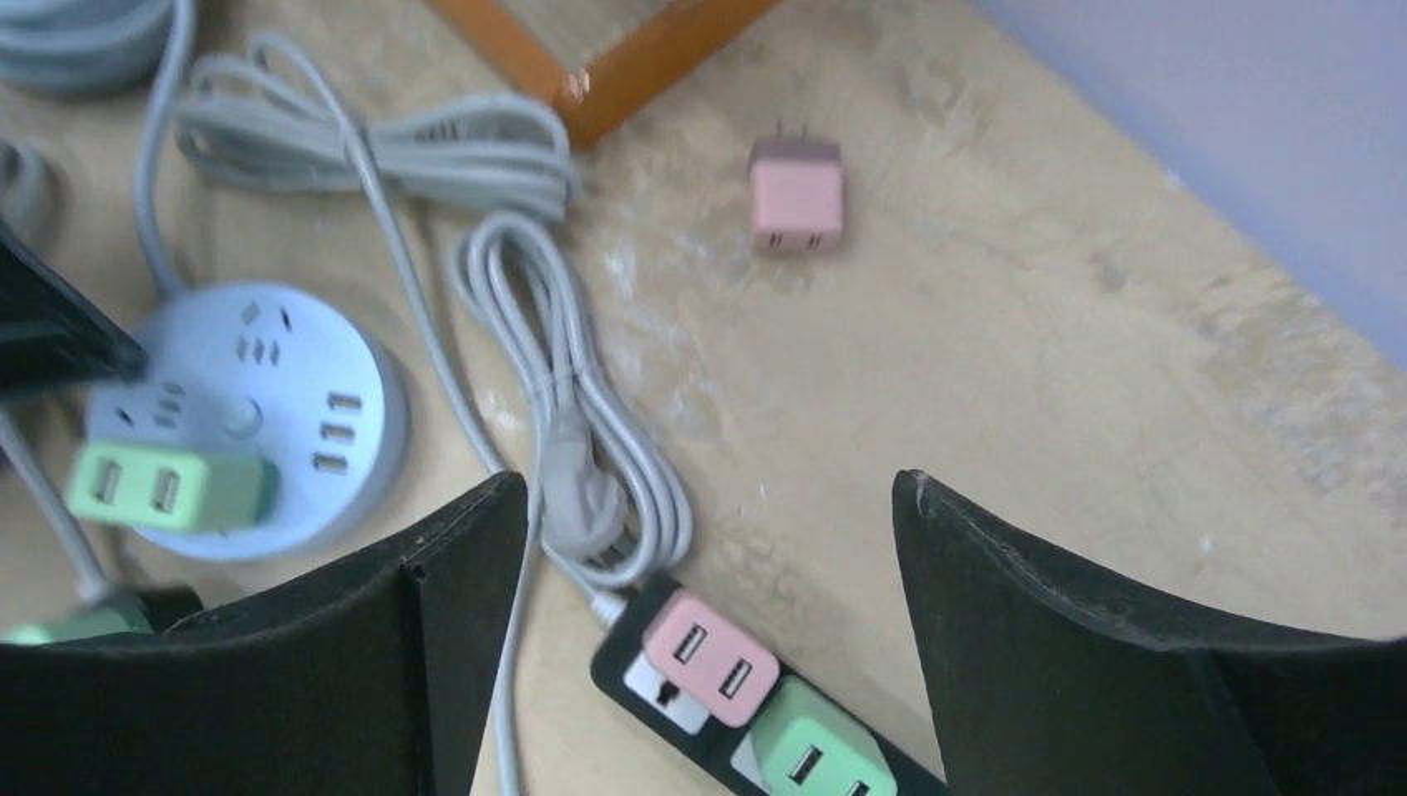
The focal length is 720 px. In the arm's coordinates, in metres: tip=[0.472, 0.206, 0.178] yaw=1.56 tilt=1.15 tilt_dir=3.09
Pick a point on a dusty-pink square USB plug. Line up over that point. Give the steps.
Dusty-pink square USB plug: at (710, 659)
Where the gripper would land: (680, 538)
Gap right in the picture ~ 0.007 m
Gap up in the picture ~ -0.042 m
Picture right, in the arm's axes = (cos(yaw), sin(yaw)) = (cos(1.56), sin(1.56)) = (0.011, 1.000)
Picture up, in the arm's axes = (-sin(yaw), cos(yaw)) = (-1.000, 0.011)
Move = gap right * picture right + gap up * picture up = 0.007 * (0.011, 1.000) + (-0.042) * (-1.000, 0.011) = (0.042, 0.007) m
Target = tip + move = (0.472, 0.206) + (0.042, 0.007) = (0.514, 0.213) m
Distance to move = sqrt(0.042**2 + 0.007**2) = 0.043 m
Lined up before moving (within 0.02 m)? 0.043 >= 0.02, so no
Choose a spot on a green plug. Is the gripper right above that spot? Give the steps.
Green plug: at (818, 750)
Where the gripper would land: (680, 538)
Gap right in the picture ~ 0.041 m
Gap up in the picture ~ -0.070 m
Picture right, in the arm's axes = (cos(yaw), sin(yaw)) = (cos(1.56), sin(1.56)) = (0.011, 1.000)
Picture up, in the arm's axes = (-sin(yaw), cos(yaw)) = (-1.000, 0.011)
Move = gap right * picture right + gap up * picture up = 0.041 * (0.011, 1.000) + (-0.070) * (-1.000, 0.011) = (0.070, 0.040) m
Target = tip + move = (0.472, 0.206) + (0.070, 0.040) = (0.542, 0.246) m
Distance to move = sqrt(0.070**2 + 0.040**2) = 0.081 m
Lined up (within 0.02 m)? 0.081 >= 0.02, so no
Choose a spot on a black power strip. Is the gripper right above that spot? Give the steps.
Black power strip: at (715, 745)
Where the gripper would land: (680, 538)
Gap right in the picture ~ 0.013 m
Gap up in the picture ~ -0.076 m
Picture right, in the arm's axes = (cos(yaw), sin(yaw)) = (cos(1.56), sin(1.56)) = (0.011, 1.000)
Picture up, in the arm's axes = (-sin(yaw), cos(yaw)) = (-1.000, 0.011)
Move = gap right * picture right + gap up * picture up = 0.013 * (0.011, 1.000) + (-0.076) * (-1.000, 0.011) = (0.076, 0.012) m
Target = tip + move = (0.472, 0.206) + (0.076, 0.012) = (0.548, 0.218) m
Distance to move = sqrt(0.076**2 + 0.012**2) = 0.077 m
Lined up (within 0.02 m)? 0.077 >= 0.02, so no
